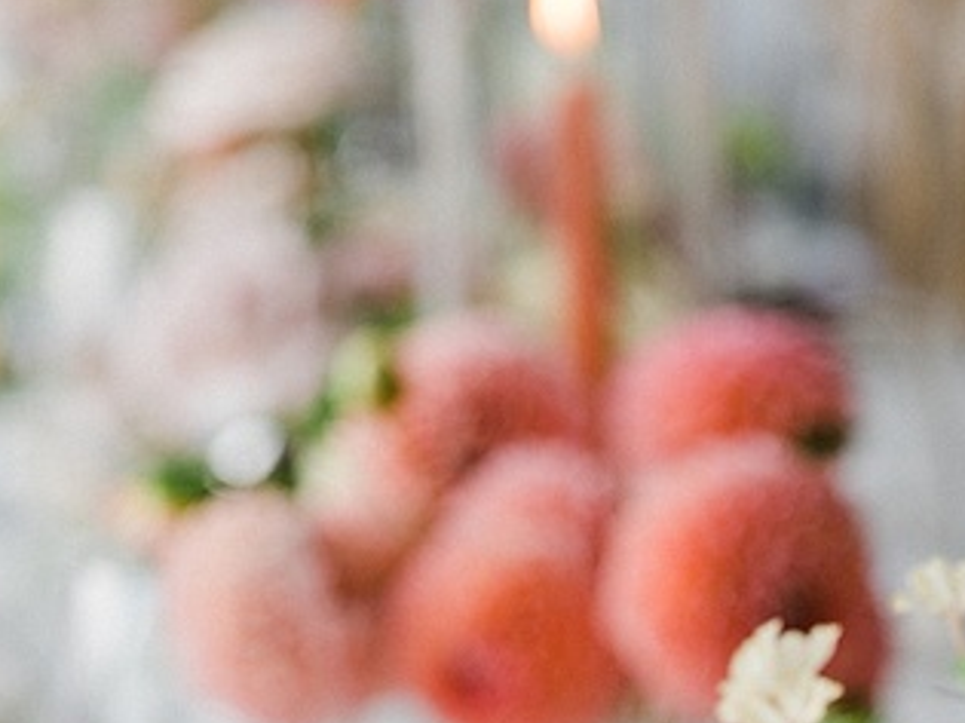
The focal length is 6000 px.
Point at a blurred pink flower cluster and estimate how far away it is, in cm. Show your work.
Location: (540, 534)
Opposite edges: (173, 611), (828, 476)
Apparent size = √((828 − 173)² + (611 − 476)²) = 669 px
True size ≈ 19.4 cm
Distance from the camera = focal length × true size / apparent size = 6000 × 19.4 / 669 = 174.0 cm
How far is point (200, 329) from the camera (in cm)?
236.9
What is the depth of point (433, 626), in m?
1.72
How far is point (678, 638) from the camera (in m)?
1.61
